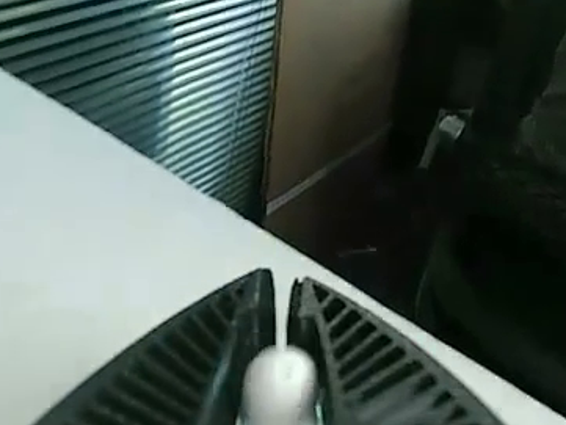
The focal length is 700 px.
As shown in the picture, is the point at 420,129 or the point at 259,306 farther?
the point at 420,129

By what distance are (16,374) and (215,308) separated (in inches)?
12.84

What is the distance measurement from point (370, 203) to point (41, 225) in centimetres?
127.4

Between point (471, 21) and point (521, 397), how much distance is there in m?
1.22

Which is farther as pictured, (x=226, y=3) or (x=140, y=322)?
(x=226, y=3)

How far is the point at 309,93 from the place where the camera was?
1.28m

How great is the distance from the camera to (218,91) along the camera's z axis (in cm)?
116.1

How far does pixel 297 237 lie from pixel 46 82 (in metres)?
0.70

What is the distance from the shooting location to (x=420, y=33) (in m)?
1.56

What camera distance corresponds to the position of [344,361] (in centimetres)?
10.9

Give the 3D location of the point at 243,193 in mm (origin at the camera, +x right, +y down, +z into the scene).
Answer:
(-74, -36, 1347)

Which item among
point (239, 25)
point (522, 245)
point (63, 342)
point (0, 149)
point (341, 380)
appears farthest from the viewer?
point (239, 25)

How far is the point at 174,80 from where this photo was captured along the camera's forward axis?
42.17 inches

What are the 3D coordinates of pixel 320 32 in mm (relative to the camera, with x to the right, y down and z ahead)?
(66, -317, 1227)

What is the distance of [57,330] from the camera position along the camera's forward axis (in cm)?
44.0

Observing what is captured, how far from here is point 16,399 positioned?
39.8 centimetres

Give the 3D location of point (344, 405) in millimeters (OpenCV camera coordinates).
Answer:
(9, 27, 100)

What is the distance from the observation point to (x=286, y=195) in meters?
1.38

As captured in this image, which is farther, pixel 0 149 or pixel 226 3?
pixel 226 3

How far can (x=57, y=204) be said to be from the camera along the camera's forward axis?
531mm

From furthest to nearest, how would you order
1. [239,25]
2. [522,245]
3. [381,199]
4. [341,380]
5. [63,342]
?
[381,199], [239,25], [522,245], [63,342], [341,380]

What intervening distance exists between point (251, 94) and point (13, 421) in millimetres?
908

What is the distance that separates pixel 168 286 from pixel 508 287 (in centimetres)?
53.1
